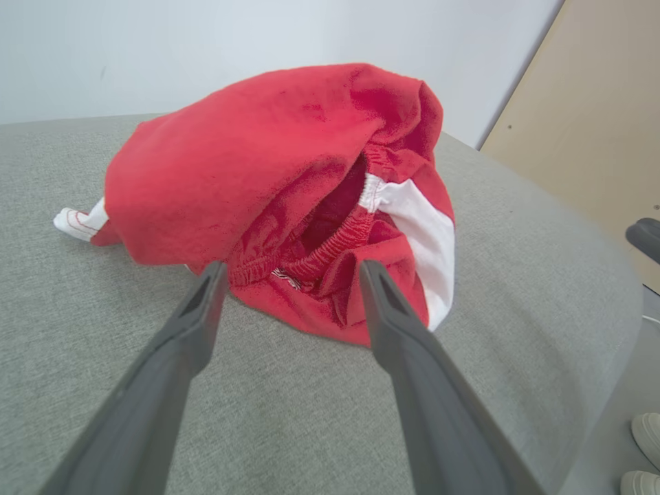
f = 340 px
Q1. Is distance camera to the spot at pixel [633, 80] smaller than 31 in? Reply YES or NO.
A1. NO

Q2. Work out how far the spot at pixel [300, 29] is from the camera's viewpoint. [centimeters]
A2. The spot at pixel [300, 29] sits about 59.8 cm away.

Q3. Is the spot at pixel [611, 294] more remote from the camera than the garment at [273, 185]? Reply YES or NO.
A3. YES

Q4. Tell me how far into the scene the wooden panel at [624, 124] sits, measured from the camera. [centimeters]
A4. The depth is 102.9 cm.

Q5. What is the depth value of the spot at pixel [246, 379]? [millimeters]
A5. About 167 mm from the camera.

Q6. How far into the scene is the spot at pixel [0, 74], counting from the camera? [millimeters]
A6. Close to 356 mm.

